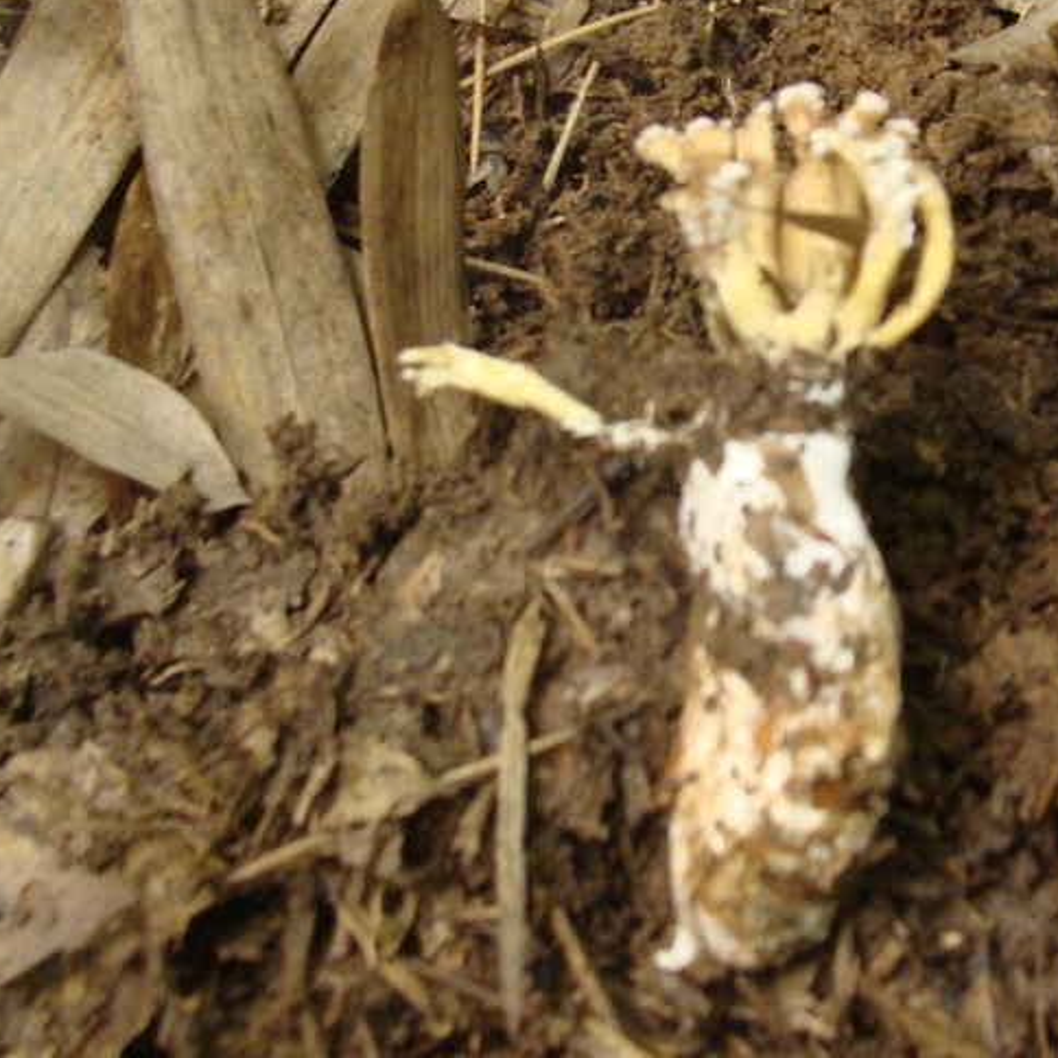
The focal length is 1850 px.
- I'm trying to tell which is farther from the camera, the small stick on soil at pixel <514, 814> or the surface at <593, 55>.
- the surface at <593, 55>
- which is deeper the surface at <68, 840> or the surface at <993, 123>
- the surface at <993, 123>
- What depth does the camera see the mottled white and brown body at pixel <777, 700> at?
- approx. 11.8 cm
- Range to the insect carcass in soil at pixel <772, 508>?
- approx. 12.0 cm
- What's the depth to the surface at <617, 604>?
- approx. 12.8 cm
- what's the real distance the insect carcass in soil at pixel <772, 508> to the mottled white and brown body at pixel <777, 700>
- approx. 1.2 cm
- How far apart, point to point, are the small stick on soil at pixel <514, 814> and the surface at <68, 840>?
- approx. 3.1 cm
